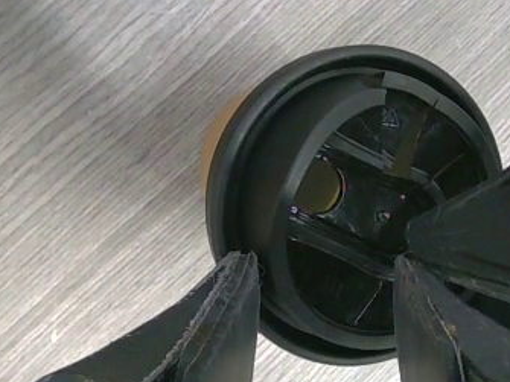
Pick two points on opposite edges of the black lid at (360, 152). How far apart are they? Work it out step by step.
True size ≈ 7.9 cm
Endpoints: (262, 324), (415, 57)
Apparent size = √((415 - 262)² + (324 - 57)²) = 308 px
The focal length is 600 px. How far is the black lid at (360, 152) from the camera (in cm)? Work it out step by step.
Distance from the camera = focal length · true size / apparent size = 600 · 7.9 / 308 = 15.4 cm
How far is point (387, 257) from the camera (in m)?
0.154
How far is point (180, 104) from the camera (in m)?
0.232
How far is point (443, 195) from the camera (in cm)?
15.7
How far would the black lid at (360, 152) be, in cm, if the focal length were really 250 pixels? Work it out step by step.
Distance from the camera = focal length · true size / apparent size = 250 · 7.9 / 308 = 6.4 cm
